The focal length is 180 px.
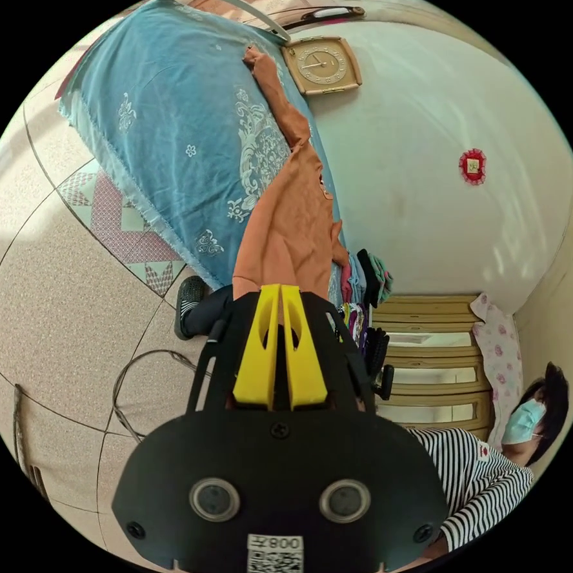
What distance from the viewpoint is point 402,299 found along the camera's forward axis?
100.66 inches

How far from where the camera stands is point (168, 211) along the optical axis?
1.730ft

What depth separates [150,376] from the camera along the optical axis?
0.80 m

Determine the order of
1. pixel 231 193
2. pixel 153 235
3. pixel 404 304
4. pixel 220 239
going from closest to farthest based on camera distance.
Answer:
1. pixel 231 193
2. pixel 220 239
3. pixel 153 235
4. pixel 404 304

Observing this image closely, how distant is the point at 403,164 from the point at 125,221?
2095mm

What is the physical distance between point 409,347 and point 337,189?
89.16 inches

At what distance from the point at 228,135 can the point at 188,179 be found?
0.16m

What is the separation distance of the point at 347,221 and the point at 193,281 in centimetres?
169.8

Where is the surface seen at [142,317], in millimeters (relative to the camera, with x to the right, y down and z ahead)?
(-798, 164, 805)

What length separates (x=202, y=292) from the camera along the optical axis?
1083 mm

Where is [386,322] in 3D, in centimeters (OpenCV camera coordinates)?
(151.0, 53.3, 245.1)

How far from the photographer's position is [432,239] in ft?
5.54

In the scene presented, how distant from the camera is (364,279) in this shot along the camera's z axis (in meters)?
1.71

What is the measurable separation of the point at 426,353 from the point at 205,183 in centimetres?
292.7

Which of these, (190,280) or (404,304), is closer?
(190,280)

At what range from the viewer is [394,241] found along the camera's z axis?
6.285 ft

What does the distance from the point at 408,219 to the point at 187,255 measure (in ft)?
6.76

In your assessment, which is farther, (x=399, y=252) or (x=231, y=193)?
(x=399, y=252)

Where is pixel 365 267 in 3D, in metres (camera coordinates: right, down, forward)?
(0.824, -0.202, 1.787)

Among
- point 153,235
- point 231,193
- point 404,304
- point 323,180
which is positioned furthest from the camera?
point 404,304

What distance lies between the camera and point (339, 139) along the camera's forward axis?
1.24 metres

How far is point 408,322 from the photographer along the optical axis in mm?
2305
